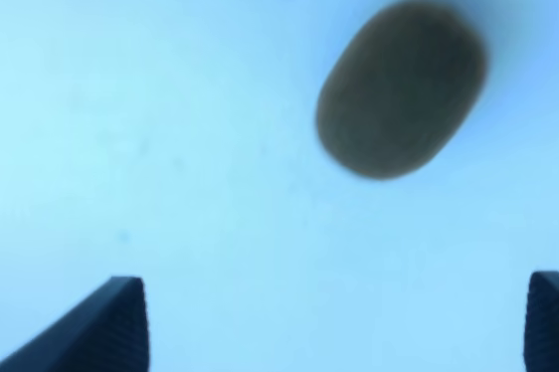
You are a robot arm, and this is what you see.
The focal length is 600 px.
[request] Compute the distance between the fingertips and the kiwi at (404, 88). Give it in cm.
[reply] Roughly 11.5 centimeters
